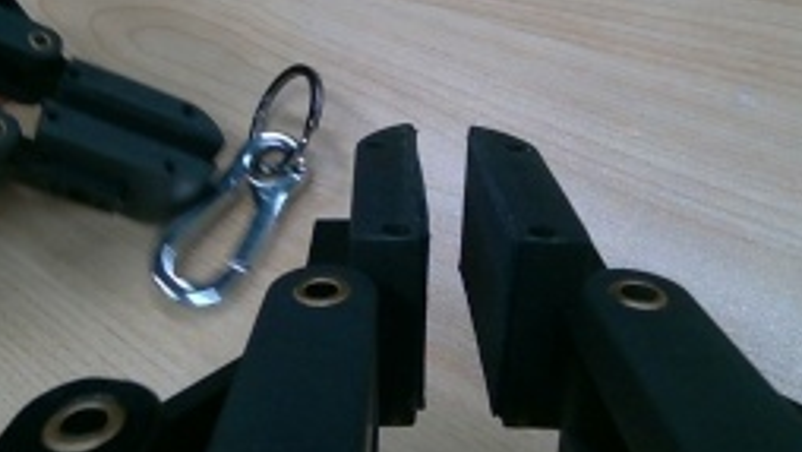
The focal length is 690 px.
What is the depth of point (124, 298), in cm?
16.5
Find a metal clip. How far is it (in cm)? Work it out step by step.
Location: (266, 169)
Opposite edges: (172, 299), (323, 88)
Span in pixels = √((323 - 172)² + (299 - 88)²) = 259 px
Physical span ≈ 6.7 cm
Depth = focal length × physical span / span in pixels = 690 × 6.7 / 259 = 17.8 cm
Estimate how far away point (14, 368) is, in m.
0.16
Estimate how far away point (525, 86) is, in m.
0.18
